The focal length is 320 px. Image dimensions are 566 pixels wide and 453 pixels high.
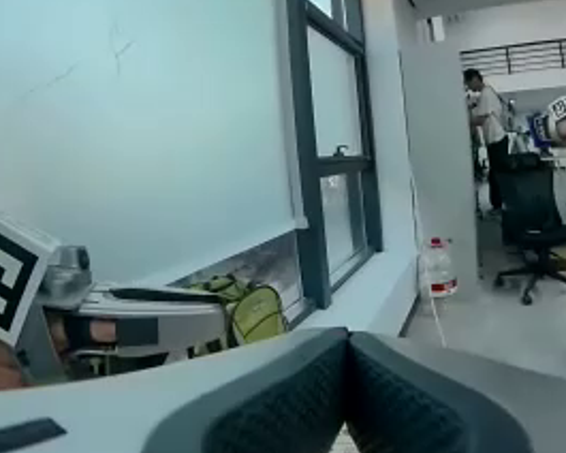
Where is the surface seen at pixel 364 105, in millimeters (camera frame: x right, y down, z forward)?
(542, -831, 2064)

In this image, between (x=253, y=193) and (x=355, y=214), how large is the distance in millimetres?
1052

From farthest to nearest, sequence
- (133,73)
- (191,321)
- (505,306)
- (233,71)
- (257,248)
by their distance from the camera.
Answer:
(505,306) → (257,248) → (233,71) → (133,73) → (191,321)

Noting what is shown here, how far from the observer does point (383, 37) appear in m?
1.927

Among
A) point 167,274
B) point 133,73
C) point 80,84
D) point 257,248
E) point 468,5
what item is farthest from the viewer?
point 468,5

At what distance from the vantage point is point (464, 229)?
1.860 m

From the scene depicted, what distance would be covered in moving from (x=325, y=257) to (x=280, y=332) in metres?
0.628

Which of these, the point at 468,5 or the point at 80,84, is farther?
the point at 468,5

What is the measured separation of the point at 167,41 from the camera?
882mm

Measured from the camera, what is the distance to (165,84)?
35.28 inches

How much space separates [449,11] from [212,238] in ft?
10.846

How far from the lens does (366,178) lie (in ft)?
7.101

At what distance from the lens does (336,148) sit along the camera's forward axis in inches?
71.38

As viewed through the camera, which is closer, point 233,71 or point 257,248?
point 233,71

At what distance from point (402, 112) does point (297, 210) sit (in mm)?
1109

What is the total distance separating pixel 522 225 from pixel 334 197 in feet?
4.728

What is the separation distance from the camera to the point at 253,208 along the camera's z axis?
124.8 cm

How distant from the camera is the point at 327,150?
171.8 centimetres

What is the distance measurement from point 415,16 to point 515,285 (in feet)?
9.092

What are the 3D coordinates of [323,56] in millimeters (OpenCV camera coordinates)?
(203, -963, 1668)

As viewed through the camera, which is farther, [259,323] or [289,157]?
[289,157]

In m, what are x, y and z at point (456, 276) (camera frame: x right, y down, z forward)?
(1.113, 0.363, 1.926)

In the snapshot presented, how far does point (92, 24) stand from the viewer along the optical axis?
69.1cm
